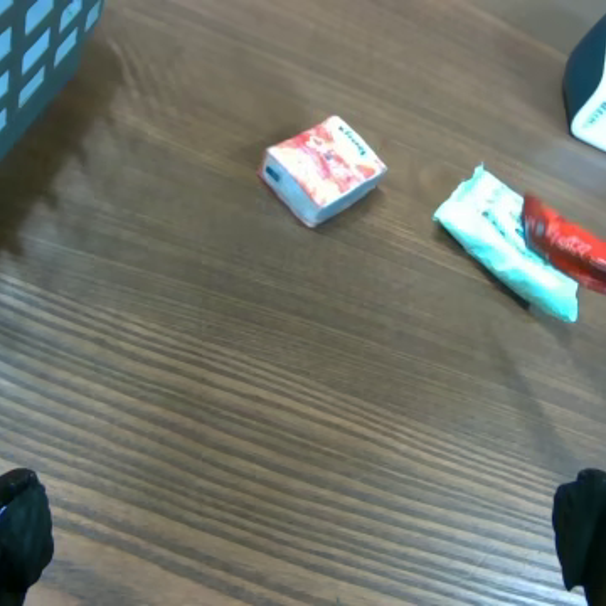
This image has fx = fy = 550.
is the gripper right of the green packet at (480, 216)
No.
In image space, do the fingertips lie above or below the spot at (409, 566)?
The fingertips appear above the spot at (409, 566) in the photo.
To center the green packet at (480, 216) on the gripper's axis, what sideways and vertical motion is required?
Go 4.7 in to the right and 1.6 in down.
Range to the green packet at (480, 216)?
Estimated at 15.2 in.
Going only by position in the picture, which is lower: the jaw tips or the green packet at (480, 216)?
The jaw tips are lower in the picture.
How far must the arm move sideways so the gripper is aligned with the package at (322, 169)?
0.3 in to the right, approximately.
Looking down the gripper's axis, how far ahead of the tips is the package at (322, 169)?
The package at (322, 169) is 11.2 in ahead.
